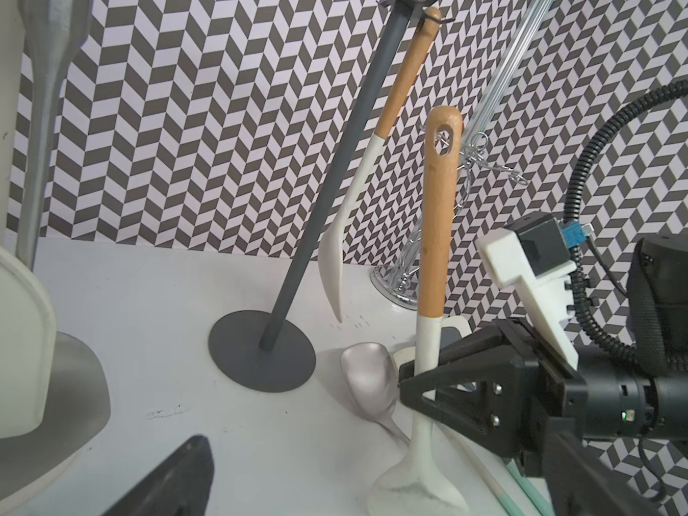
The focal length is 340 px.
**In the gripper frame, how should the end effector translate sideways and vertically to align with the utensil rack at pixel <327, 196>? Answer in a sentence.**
It's 1.5 inches left and 1.4 inches down in the gripper's frame.

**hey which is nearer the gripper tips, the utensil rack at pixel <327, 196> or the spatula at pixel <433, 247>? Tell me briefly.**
the spatula

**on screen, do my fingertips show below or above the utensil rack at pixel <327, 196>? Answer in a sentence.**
The fingertips appear below the utensil rack at pixel <327, 196> in the picture.

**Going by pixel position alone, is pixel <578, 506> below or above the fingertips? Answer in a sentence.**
In the picture, pixel <578, 506> is below the fingertips.

